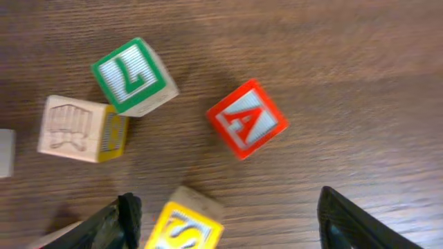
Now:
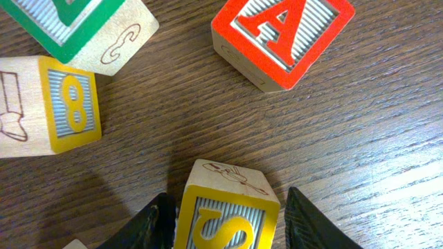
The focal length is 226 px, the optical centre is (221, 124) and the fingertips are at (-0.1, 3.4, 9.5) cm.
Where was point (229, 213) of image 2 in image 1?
[190, 225]
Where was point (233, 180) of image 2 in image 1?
[198, 206]
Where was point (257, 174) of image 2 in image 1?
[216, 206]
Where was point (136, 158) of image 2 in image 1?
[140, 174]
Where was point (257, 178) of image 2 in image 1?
[216, 209]
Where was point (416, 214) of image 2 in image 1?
out of view
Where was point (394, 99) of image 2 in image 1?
[322, 177]
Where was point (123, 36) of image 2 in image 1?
[155, 100]
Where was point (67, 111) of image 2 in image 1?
[109, 136]
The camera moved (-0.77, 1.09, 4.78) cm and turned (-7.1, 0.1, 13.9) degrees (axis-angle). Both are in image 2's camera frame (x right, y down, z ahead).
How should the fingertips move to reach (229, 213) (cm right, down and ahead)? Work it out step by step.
Match in image 1: (190, 225)
Lens distortion: small, but the parallax is too slight for a reliable depth
Depth ≈ 7.0 cm
Right of the camera = (x - centre x) * depth / focal length = (229 - 221) * 7.0 / 226 = 0.2 cm
Down from the camera = (y - centre y) * depth / focal length = (213 - 124) * 7.0 / 226 = 2.8 cm
From the fingertips = (right, down, depth) - fingertips = (0.2, 2.8, 7.0) - (-0.1, 3.4, 9.5) = (0.3, -0.6, -2.5) cm
Would the fingertips close on that exact spot? maybe
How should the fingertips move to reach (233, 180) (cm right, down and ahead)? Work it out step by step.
Match in image 1: (198, 206)
Lens distortion: small
Corrected for the turn = (198, 206) rotated by (7.1, -0.1, -13.9) degrees = (215, 179)
Disparity in x = 215 - 233 = -18 px
Pixels from centre = 215 - 221 = -6 px
Depth = (focal length * move right - pixels from centre * move ahead) / disparity = (226 * (-0.77) - (-6) * 4.78) / (-18) = (-174.02 - (-28.68)) / (-18) = -145.34 / (-18) = 8.1 cm
Right of the camera = (x - centre x) * depth / focal length = (233 - 221) * 8.1 / 226 = 0.4 cm
Down from the camera = (y - centre y) * depth / focal length = (180 - 124) * 8.1 / 226 = 2.0 cm
From the fingertips = (right, down, depth) - fingertips = (0.4, 2.0, 8.1) - (-0.1, 3.4, 9.5) = (0.5, -1.4, -1.4) cm
Would the fingertips close on that exact spot? no
